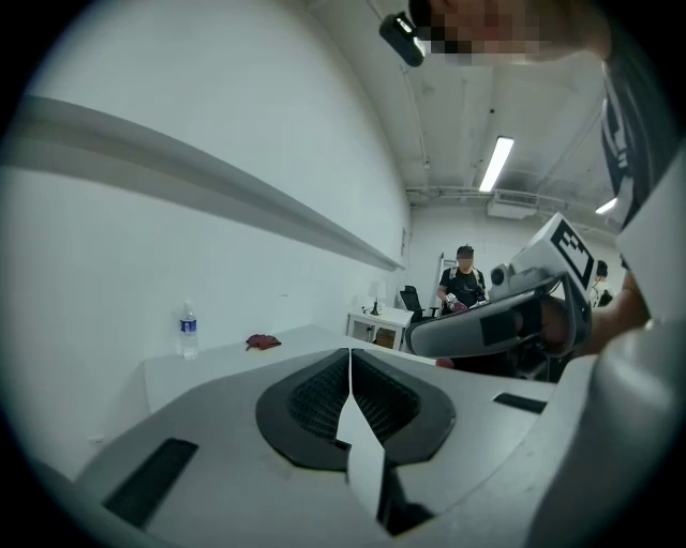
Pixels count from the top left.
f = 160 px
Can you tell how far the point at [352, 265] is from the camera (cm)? That's 156.7 cm.
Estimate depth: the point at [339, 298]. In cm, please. Approximately 142.6 cm.
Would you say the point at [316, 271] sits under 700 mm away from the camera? No.
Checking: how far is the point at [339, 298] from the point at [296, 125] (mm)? Close to 1255 mm.
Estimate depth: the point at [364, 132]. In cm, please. Around 118.3 cm.
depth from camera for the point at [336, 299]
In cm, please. Its depth is about 137.7 cm.
